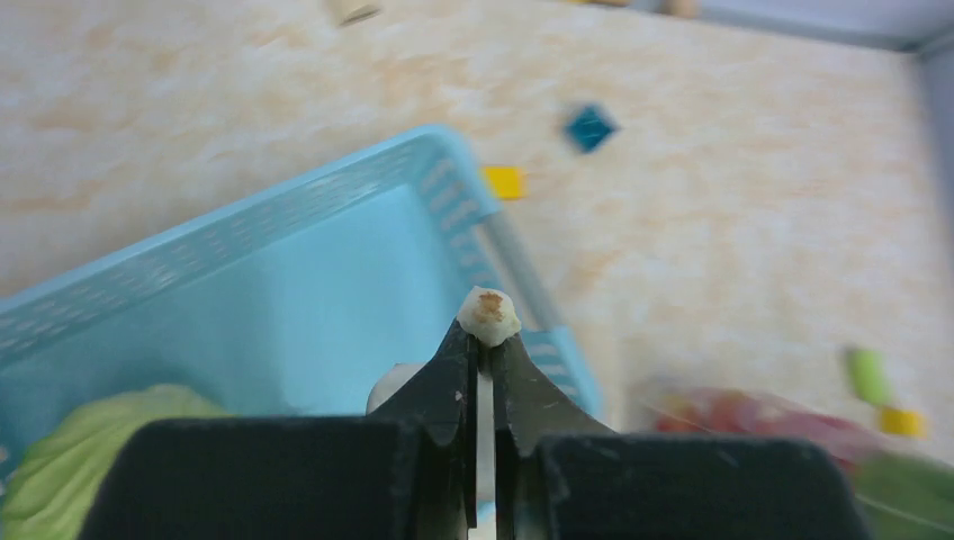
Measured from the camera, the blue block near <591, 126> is 40.8 cm away.
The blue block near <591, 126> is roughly 3.3 cm across.
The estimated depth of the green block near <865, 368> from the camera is 48.7 cm.
